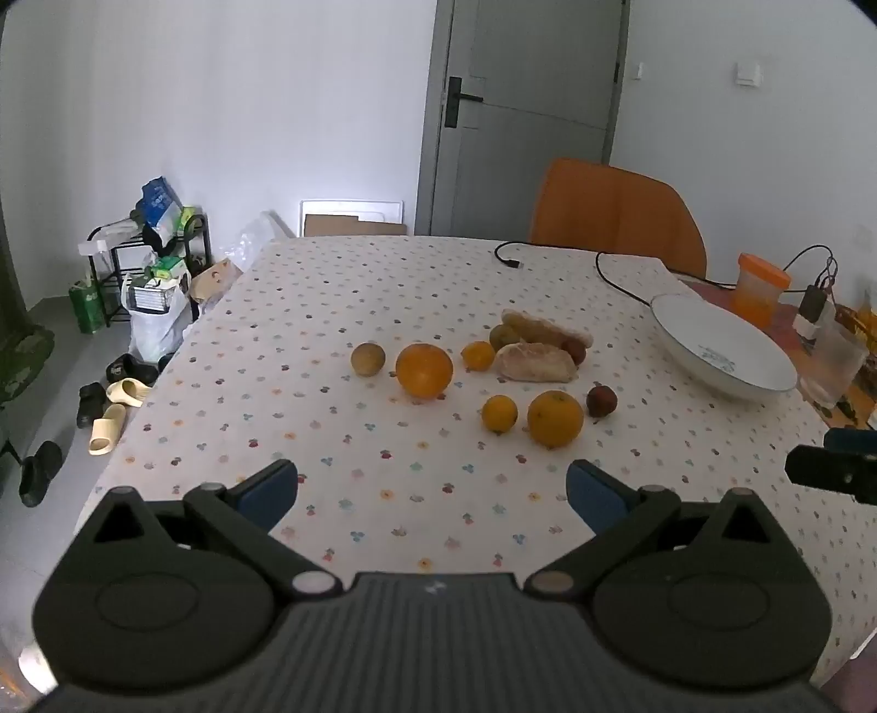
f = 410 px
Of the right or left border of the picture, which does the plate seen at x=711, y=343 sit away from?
left
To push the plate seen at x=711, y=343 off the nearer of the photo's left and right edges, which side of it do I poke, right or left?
left
